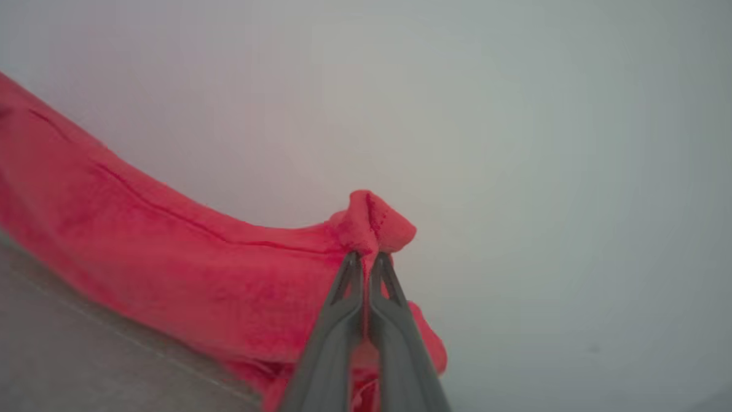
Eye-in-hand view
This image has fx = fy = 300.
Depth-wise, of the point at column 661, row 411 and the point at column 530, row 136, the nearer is the point at column 530, row 136.
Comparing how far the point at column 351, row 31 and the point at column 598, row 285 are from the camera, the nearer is the point at column 351, row 31.
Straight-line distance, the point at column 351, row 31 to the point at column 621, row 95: 13.9 centimeters.
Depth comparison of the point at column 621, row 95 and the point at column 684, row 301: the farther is the point at column 684, row 301.
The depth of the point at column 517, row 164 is 17.7 centimeters.
